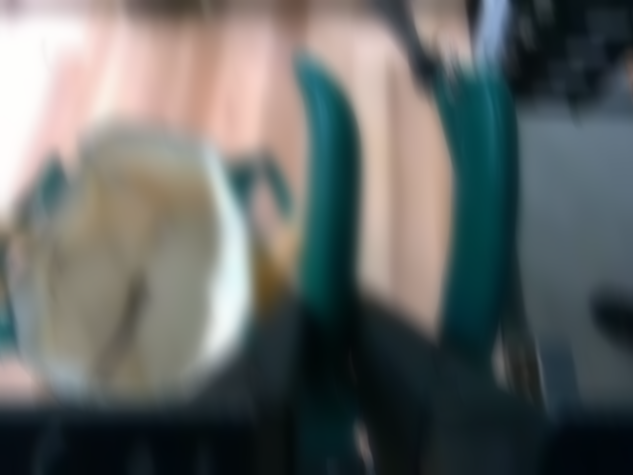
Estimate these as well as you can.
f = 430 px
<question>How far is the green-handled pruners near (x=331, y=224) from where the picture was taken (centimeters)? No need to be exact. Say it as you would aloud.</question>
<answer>nine centimetres</answer>
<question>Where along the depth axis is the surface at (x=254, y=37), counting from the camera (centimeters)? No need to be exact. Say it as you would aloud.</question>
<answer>fifty centimetres</answer>
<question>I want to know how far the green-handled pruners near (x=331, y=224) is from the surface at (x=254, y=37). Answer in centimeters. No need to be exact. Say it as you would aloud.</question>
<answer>forty-eight centimetres</answer>
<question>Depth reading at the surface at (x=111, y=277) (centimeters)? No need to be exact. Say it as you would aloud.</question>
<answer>thirty-four centimetres</answer>
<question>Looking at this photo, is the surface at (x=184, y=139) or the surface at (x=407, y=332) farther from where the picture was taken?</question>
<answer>the surface at (x=184, y=139)</answer>
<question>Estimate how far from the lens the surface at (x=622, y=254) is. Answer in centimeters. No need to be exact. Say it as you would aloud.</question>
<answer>one hundred thirty-four centimetres</answer>
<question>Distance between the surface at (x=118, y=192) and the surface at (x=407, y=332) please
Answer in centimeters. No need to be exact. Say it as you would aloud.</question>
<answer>thirty centimetres</answer>
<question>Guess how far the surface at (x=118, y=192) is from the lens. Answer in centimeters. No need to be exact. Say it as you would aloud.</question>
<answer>thirty-three centimetres</answer>
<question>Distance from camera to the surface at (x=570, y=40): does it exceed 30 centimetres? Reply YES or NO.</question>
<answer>YES</answer>
